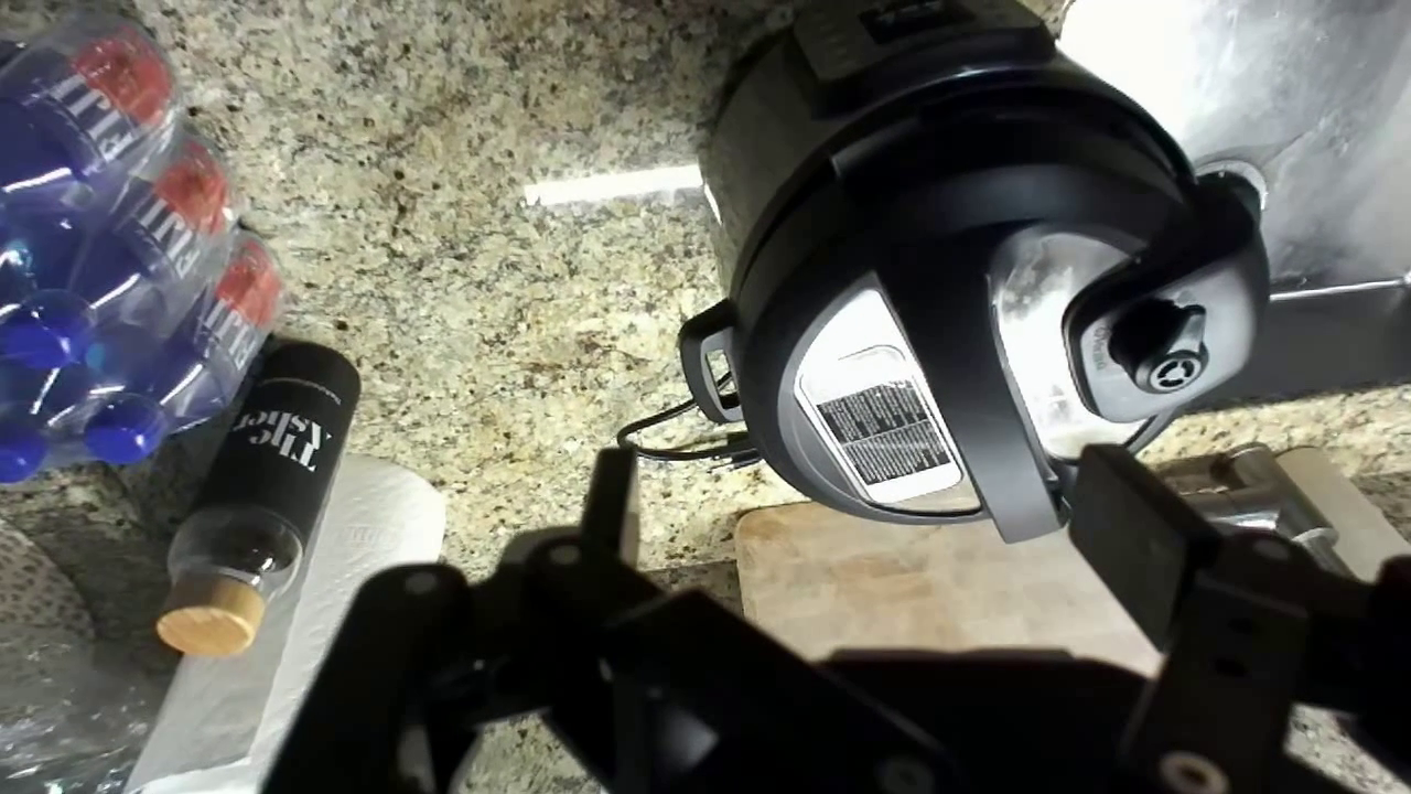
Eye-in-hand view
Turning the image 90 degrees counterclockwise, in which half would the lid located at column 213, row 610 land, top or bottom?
Bottom
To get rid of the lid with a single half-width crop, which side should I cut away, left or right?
Left
